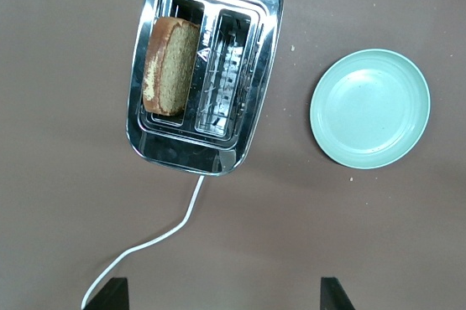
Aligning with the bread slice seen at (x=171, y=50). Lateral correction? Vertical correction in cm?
left 6.7, up 16.1

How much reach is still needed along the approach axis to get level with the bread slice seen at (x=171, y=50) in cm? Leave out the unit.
18.5

